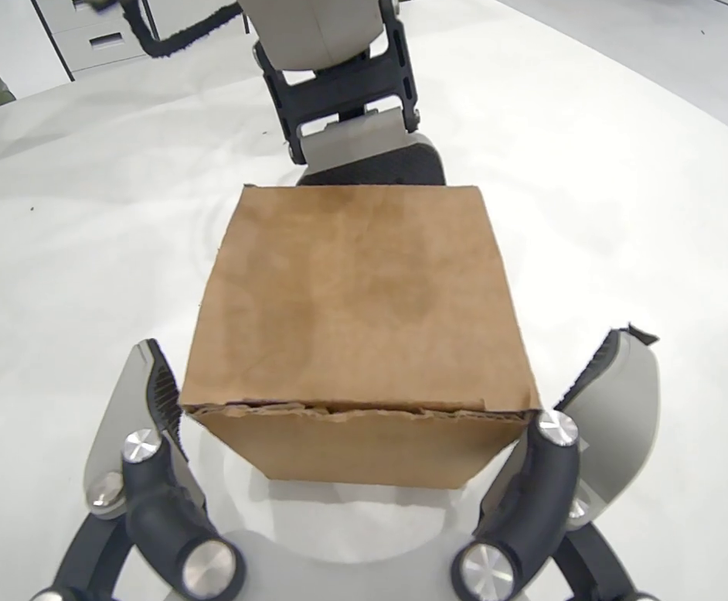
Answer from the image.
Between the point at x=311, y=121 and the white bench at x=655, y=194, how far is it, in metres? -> 0.242 m
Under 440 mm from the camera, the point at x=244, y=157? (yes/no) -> Yes
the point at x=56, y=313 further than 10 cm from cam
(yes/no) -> Yes
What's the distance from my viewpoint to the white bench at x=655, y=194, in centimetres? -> 24.5 cm
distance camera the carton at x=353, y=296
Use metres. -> 0.094 m
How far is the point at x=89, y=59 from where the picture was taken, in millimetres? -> 1405 mm
